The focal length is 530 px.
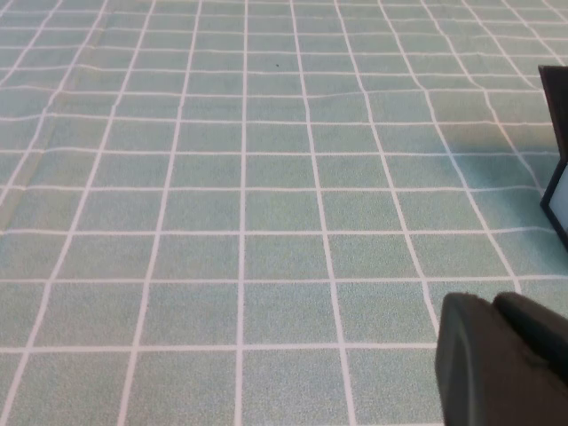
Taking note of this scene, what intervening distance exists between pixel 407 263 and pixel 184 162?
159 millimetres

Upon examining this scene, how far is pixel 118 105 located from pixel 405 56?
25.0 cm

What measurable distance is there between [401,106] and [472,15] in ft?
0.694

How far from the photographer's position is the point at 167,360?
0.242 metres

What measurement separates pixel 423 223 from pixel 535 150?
4.70 inches

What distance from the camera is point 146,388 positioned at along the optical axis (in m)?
0.232

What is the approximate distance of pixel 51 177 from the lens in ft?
1.109

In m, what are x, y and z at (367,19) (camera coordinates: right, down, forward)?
(0.087, -0.201, 0.540)

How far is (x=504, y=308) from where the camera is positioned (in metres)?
0.102

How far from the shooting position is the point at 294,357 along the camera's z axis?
9.66 inches

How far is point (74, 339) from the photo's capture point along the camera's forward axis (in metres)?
0.250

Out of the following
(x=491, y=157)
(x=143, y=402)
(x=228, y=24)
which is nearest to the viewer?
(x=143, y=402)

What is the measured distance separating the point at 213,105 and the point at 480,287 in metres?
0.236

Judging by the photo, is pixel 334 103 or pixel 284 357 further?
pixel 334 103

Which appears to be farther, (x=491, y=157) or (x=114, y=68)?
(x=114, y=68)

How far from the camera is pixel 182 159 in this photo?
1.170ft

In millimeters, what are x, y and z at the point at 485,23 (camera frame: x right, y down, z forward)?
(203, -196, 537)

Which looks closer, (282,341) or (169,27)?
(282,341)

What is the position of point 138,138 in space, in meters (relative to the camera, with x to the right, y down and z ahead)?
(-0.098, -0.057, 0.373)

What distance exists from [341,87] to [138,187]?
191mm

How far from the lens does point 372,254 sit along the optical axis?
295mm

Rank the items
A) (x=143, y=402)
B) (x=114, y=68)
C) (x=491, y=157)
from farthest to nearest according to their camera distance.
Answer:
(x=114, y=68) > (x=491, y=157) > (x=143, y=402)

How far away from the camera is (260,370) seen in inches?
9.45
